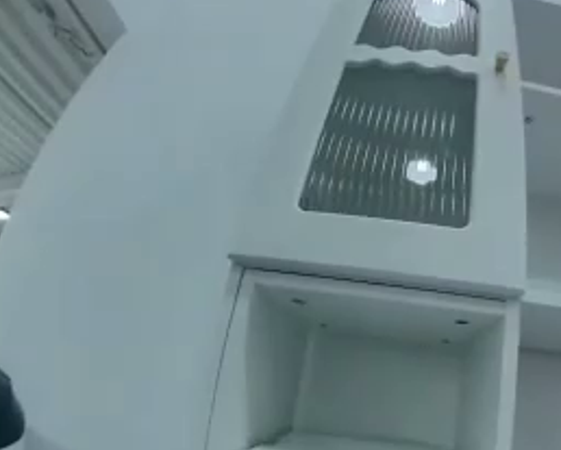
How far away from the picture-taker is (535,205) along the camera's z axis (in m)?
0.505

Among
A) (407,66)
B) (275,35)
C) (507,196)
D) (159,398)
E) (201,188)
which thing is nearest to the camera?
(507,196)

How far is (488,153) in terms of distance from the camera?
312 millimetres

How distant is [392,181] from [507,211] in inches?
4.83

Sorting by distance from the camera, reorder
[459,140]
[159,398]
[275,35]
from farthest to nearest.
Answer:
[275,35]
[159,398]
[459,140]

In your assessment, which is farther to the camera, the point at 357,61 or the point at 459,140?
the point at 357,61

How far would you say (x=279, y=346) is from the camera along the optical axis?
0.392m

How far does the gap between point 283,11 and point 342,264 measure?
103.9cm

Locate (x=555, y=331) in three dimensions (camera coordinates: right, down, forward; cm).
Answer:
(32.5, 11.8, 28.6)

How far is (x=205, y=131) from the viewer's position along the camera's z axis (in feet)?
2.726

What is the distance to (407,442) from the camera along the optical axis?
381 millimetres

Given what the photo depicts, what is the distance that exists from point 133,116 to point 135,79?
0.688ft

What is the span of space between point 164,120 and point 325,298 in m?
0.768

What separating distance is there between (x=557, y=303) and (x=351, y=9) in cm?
54.3

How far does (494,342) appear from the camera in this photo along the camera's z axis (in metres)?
0.256

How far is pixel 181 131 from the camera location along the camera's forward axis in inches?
34.07

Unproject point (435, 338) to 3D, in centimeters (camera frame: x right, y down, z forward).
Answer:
(20.0, 14.7, 38.2)

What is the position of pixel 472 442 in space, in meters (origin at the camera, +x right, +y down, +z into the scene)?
(0.192, 0.231, 0.255)

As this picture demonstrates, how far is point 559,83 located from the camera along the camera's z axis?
56.9 centimetres

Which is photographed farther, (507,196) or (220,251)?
(220,251)

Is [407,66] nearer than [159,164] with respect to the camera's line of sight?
Yes

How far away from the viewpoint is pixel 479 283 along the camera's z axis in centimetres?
24.8

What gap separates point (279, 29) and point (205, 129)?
413 millimetres
